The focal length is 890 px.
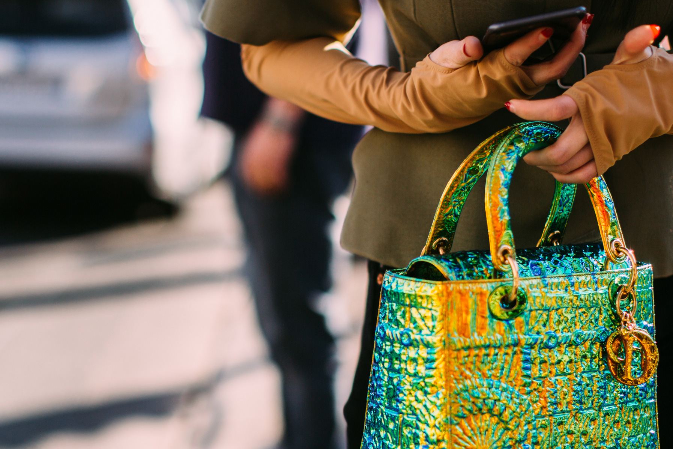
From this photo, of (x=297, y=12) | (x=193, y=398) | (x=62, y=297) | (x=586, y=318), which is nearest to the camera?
(x=586, y=318)

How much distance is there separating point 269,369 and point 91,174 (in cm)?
306

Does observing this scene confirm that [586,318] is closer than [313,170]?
Yes

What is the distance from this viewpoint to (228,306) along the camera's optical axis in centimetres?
496

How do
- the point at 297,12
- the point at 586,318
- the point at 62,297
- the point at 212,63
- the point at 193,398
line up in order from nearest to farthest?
the point at 586,318, the point at 297,12, the point at 212,63, the point at 193,398, the point at 62,297

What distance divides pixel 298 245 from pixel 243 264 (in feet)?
1.77

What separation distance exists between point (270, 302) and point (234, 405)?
129 cm

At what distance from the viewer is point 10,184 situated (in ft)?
26.7

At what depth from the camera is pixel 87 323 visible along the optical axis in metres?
4.60

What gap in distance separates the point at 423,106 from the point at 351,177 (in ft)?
5.44

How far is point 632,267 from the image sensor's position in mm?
1047

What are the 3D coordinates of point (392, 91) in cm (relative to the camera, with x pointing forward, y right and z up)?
(117, 7, 17)

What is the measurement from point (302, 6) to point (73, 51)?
214 inches

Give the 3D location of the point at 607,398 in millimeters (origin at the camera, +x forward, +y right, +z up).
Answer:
(1033, 321, -205)

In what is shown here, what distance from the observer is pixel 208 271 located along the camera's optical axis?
5.58m

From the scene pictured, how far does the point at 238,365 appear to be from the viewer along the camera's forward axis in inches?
160

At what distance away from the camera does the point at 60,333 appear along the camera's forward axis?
4480 millimetres

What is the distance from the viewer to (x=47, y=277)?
5.41 meters

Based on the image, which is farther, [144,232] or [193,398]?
[144,232]

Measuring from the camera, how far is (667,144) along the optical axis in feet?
3.95

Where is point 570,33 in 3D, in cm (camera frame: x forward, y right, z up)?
(108, 28, 23)

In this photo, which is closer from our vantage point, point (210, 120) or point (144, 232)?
point (210, 120)

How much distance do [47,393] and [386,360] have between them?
122 inches
